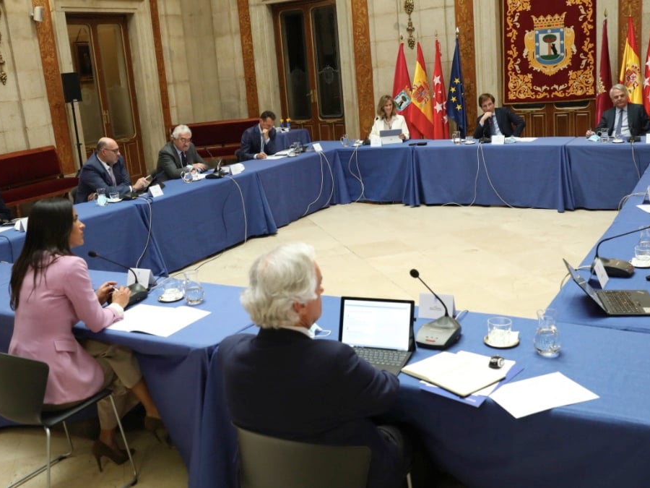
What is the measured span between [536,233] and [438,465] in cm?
420

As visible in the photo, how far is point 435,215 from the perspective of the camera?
23.6ft

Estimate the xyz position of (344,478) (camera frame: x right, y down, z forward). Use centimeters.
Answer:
(5, 62, 194)

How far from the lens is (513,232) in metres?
6.34

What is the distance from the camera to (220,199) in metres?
6.31

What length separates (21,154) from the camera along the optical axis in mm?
8228

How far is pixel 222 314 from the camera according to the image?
3.00m

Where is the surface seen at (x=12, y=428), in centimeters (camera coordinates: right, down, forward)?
(-153, 90, 354)

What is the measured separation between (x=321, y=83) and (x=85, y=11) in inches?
134

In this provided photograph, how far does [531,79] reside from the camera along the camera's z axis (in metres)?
9.08

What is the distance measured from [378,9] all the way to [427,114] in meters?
1.55

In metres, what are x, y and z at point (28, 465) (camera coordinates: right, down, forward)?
(-1.31, 0.98, 3.20)

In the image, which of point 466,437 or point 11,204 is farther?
point 11,204

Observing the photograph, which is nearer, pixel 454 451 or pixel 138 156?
pixel 454 451

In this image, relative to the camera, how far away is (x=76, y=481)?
305cm

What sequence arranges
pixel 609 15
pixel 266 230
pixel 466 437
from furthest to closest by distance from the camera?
1. pixel 609 15
2. pixel 266 230
3. pixel 466 437

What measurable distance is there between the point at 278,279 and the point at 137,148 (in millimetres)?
8863

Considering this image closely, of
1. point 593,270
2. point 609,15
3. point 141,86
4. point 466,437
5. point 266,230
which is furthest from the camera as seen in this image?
point 141,86

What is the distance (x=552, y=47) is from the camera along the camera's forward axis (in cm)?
884

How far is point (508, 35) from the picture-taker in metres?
9.04

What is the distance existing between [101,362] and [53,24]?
6.98m

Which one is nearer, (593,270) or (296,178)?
(593,270)

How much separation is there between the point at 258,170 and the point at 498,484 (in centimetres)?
490
